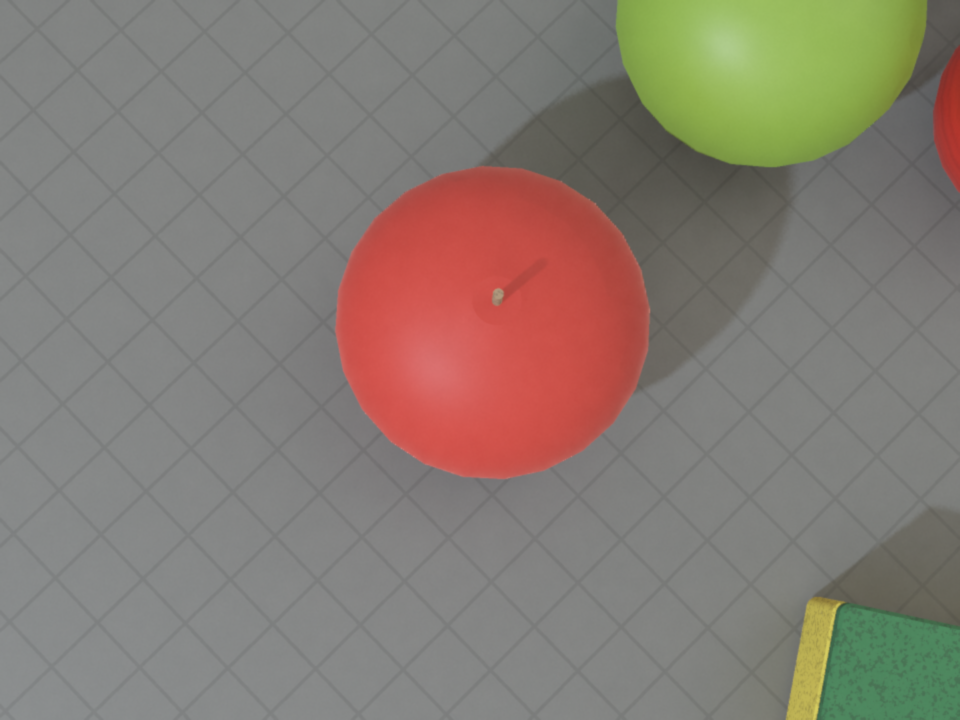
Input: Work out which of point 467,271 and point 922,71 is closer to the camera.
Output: point 467,271
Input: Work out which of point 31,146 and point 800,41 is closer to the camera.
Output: point 800,41
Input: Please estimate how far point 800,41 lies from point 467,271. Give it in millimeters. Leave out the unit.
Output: 101
